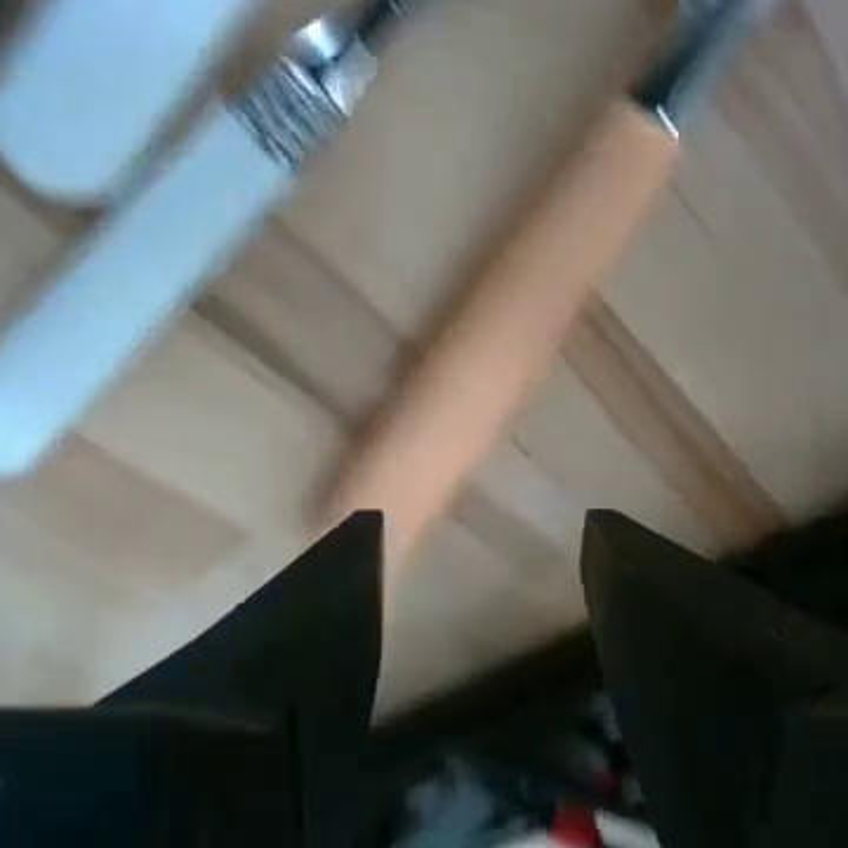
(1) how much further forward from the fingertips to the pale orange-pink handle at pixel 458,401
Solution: 3.7 centimeters
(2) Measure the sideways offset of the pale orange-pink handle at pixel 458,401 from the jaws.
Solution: left: 0.6 centimeters
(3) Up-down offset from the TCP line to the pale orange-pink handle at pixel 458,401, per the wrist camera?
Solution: up: 1.0 centimeters
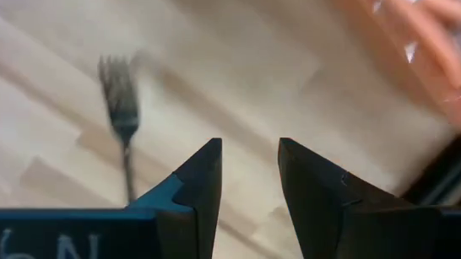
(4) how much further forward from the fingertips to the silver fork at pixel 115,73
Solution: 12.5 centimeters
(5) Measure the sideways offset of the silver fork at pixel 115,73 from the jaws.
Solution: left: 10.6 centimeters
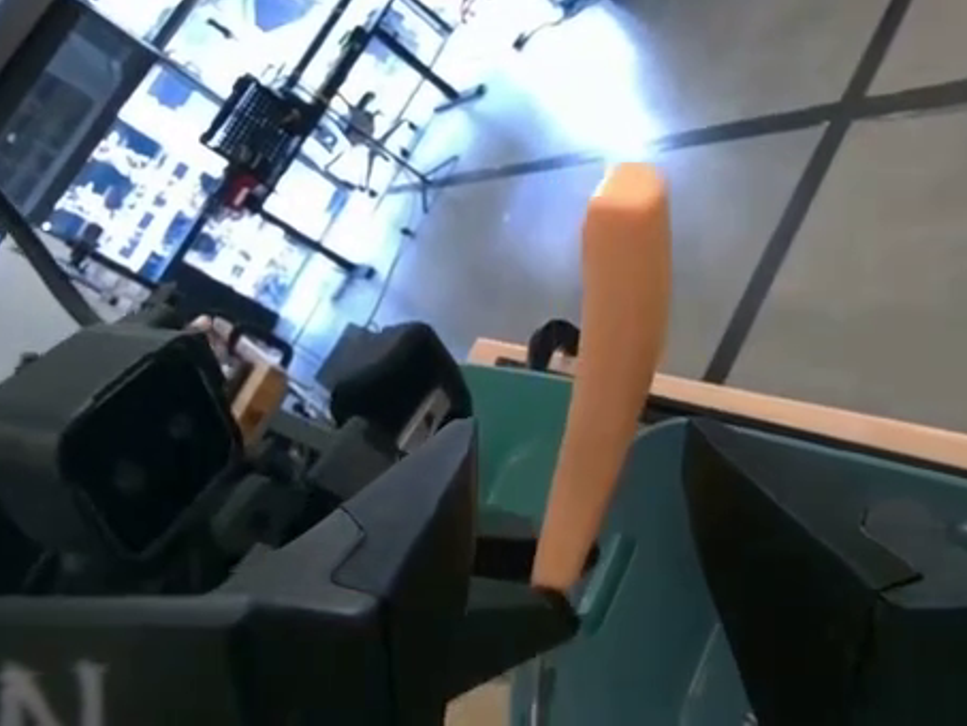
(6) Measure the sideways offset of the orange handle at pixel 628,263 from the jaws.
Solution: right: 0.3 centimeters
